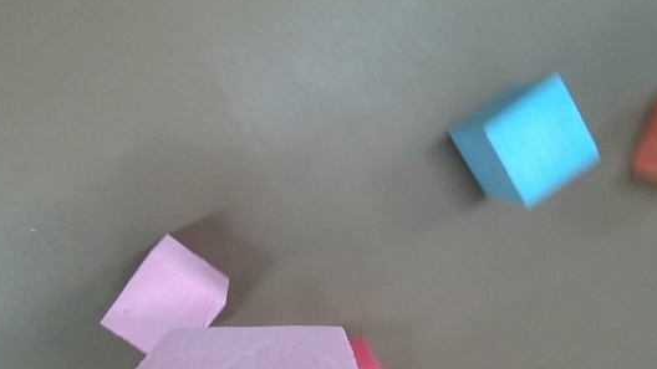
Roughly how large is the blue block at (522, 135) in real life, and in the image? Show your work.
Physical size ~ 7.6 cm
Edge pixels: (500, 98), (555, 190)
Size in pixels = sqrt((555 - 500)**2 + (190 - 98)**2) = 107 px
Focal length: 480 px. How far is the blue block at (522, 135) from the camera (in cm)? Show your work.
Distance = focal length * physical size / size in pixels = 480 * 7.6 / 107 = 34.1 cm
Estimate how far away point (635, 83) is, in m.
0.363
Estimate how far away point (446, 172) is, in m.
0.371
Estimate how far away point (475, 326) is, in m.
0.403
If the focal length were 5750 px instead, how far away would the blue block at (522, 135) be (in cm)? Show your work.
Distance = focal length * physical size / size in pixels = 5750 * 7.6 / 107 = 408.4 cm
